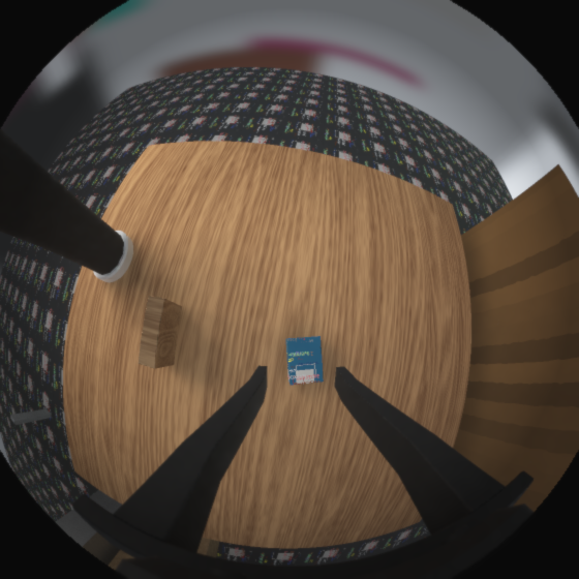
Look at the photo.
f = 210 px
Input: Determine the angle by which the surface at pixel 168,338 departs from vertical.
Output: 0°
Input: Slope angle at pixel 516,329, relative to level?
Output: 90°
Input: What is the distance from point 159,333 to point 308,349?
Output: 0.18 m
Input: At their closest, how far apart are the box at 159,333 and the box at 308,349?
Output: 0.15 m
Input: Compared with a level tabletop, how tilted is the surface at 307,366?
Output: 0°
